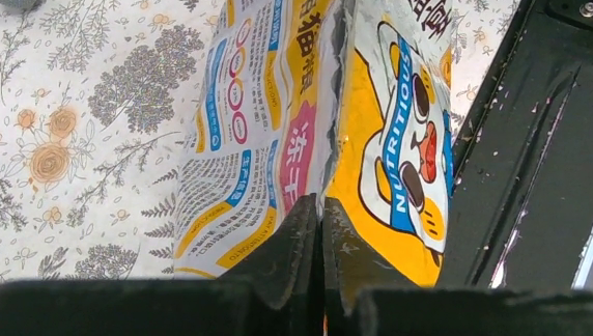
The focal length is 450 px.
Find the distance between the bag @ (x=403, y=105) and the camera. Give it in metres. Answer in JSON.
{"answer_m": 0.20}
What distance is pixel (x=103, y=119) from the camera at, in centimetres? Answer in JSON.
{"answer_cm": 45}
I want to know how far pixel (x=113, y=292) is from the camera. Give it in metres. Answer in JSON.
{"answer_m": 0.04}
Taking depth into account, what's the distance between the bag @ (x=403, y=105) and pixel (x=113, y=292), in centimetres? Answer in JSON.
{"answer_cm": 18}
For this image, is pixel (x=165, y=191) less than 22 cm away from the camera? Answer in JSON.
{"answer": false}
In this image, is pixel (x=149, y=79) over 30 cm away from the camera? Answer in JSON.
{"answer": true}
